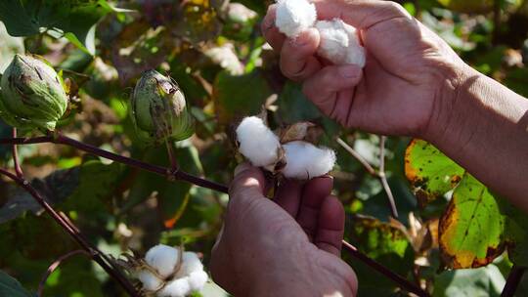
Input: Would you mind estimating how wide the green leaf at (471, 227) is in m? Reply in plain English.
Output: Around 0.050 metres, I'd say.
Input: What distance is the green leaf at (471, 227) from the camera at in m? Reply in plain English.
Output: 0.813 metres or so.
